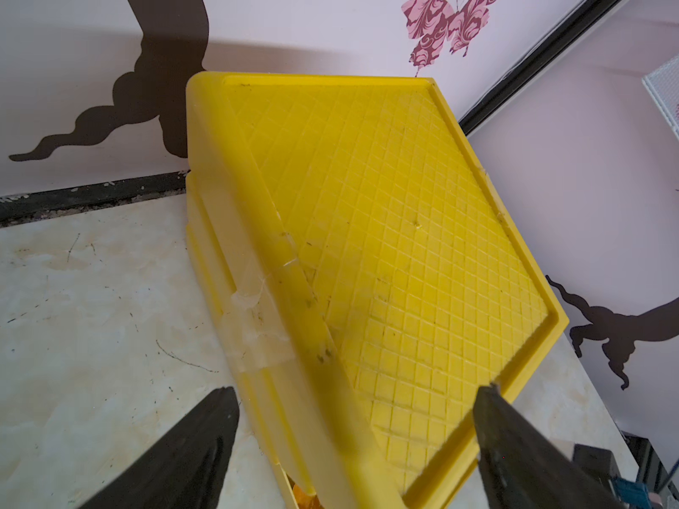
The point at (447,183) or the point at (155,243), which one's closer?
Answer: The point at (447,183)
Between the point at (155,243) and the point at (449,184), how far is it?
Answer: 28.9cm
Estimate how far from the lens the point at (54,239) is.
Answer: 26.6cm
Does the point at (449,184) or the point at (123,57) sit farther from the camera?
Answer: The point at (123,57)
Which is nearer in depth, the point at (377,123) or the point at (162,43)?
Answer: The point at (377,123)
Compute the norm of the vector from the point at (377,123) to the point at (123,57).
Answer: 21.5cm
